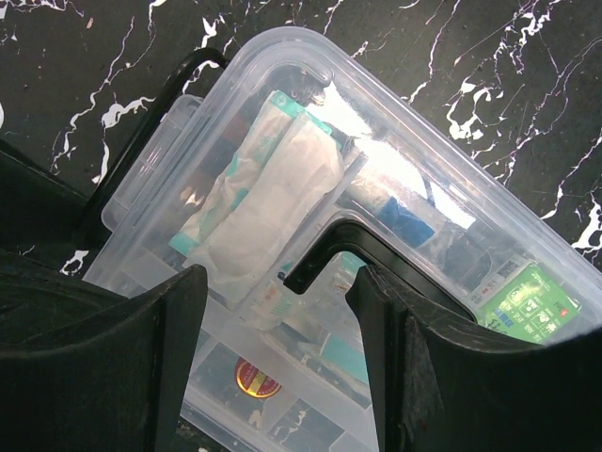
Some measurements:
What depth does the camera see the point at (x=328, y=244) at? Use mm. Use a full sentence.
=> The point at (x=328, y=244) is at a depth of 149 millimeters.
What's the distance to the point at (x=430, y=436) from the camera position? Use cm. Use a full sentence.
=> The distance between the lens and the point at (x=430, y=436) is 7.6 centimeters.
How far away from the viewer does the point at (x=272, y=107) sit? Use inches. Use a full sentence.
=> The distance between the lens and the point at (x=272, y=107) is 5.7 inches.
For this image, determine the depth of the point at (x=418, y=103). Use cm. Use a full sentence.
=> The distance between the lens and the point at (x=418, y=103) is 26.5 centimeters.
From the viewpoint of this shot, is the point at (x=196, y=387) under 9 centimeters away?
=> no
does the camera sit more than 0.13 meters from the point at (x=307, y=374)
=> yes
